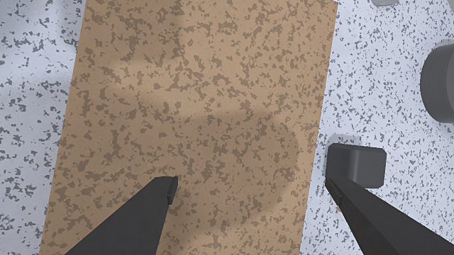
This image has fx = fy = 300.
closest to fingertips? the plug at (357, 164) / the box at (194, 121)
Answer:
The box.
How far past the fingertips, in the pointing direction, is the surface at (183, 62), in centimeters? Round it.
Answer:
About 3 centimeters.
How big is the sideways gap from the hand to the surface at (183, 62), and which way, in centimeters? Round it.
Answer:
3 centimeters to the left.
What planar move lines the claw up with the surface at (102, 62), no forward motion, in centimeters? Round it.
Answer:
6 centimeters to the left and 5 centimeters up.
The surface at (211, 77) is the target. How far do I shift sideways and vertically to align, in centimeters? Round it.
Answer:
2 centimeters to the left and 4 centimeters up.
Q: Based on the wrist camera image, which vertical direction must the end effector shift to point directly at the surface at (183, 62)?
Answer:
Up.
